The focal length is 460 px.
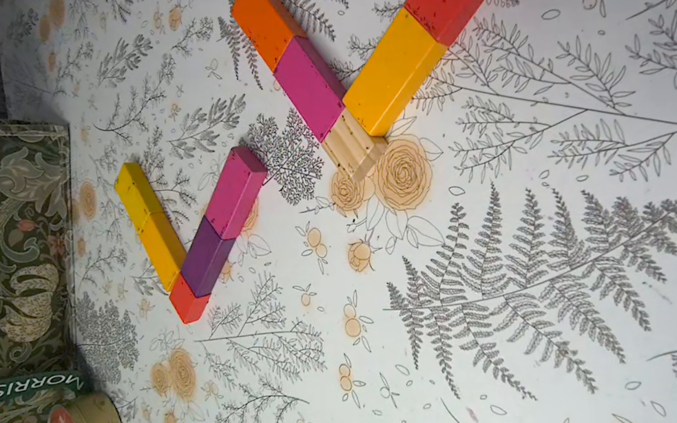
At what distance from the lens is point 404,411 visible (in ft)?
0.911

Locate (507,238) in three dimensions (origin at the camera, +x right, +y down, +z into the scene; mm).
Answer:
(87, 13, 229)

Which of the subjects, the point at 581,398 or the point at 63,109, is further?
the point at 63,109

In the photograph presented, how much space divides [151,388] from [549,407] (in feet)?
1.270

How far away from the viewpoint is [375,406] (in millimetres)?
292

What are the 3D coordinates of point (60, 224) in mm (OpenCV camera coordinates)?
(-318, 14, 560)

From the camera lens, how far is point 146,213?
425mm

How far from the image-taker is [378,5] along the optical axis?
269 millimetres

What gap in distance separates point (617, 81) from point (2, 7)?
760mm

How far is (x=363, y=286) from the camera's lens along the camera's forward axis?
29.1cm

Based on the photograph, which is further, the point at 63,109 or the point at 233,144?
the point at 63,109

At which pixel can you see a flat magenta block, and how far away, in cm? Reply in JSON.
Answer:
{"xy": [311, 88], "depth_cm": 28.7}

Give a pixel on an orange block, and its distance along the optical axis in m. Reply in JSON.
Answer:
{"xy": [265, 21], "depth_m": 0.307}

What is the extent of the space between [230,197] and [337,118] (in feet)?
0.369

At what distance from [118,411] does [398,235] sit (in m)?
0.416

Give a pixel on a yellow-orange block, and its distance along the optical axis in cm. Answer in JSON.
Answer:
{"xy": [394, 78], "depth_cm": 24.9}

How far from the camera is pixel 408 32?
241 millimetres

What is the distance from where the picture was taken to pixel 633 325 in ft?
0.639

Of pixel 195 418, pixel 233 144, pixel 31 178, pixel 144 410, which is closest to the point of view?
pixel 233 144

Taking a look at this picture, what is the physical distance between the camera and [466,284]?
24.5 cm
